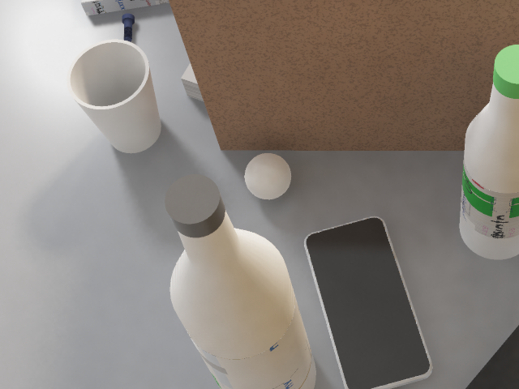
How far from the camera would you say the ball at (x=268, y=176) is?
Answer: Around 845 mm.
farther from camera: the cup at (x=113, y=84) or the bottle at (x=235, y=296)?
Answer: I'd go with the cup.
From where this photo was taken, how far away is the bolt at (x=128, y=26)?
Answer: I'd estimate 977 mm.
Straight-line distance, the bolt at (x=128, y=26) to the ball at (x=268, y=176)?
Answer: They're about 239 mm apart.
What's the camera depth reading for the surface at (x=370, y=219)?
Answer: Looks like 845 mm.
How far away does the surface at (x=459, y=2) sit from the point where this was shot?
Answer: 698 mm or so.
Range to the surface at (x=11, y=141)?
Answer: Its depth is about 945 mm.
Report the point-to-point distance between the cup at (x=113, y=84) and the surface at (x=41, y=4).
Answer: My estimate is 169 mm.
